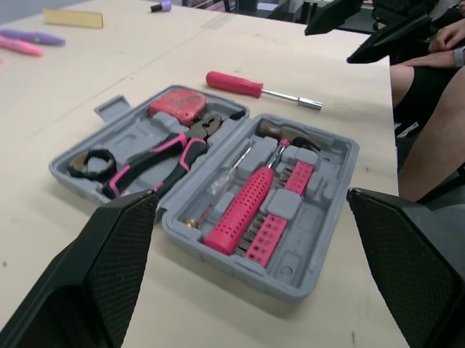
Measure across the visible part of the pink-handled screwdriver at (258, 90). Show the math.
Actual span ≈ 17.0 cm
Edges: (206, 77), (321, 106)
Apparent span = sqrt((321 - 206)^2 + (106 - 77)^2) = 119 px
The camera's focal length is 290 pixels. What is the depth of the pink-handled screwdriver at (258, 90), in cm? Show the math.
Distance = focal length * actual span / apparent span = 290 * 17.0 / 119 = 41.4 cm
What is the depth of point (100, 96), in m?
0.385
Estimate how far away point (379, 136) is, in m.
0.326
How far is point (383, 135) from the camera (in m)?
0.329
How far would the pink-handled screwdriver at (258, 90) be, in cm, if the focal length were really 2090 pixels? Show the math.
Distance = focal length * actual span / apparent span = 2090 * 17.0 / 119 = 298.6 cm
